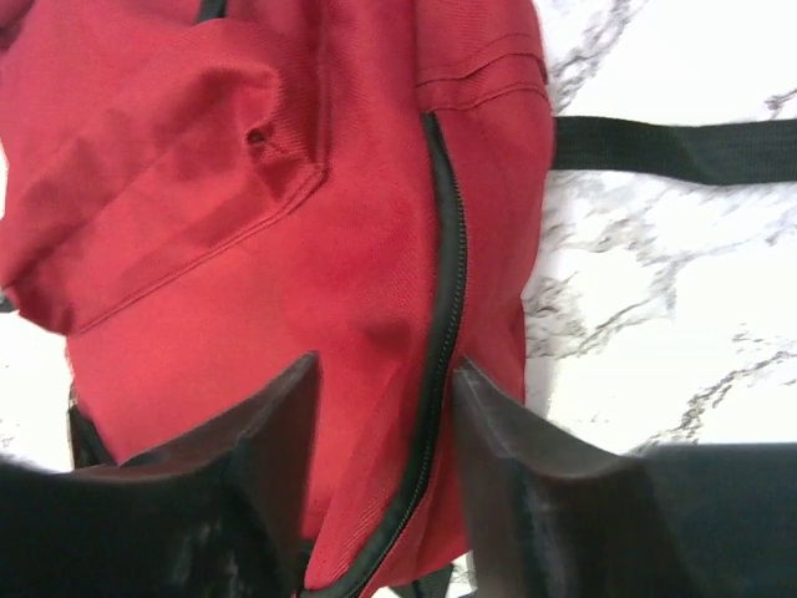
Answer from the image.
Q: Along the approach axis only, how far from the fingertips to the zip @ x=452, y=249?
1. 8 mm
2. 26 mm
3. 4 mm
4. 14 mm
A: 2
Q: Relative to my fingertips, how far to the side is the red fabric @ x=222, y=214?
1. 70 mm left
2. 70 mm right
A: 1
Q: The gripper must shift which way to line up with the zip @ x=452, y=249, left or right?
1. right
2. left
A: 1
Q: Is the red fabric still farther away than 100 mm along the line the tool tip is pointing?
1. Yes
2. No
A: 2
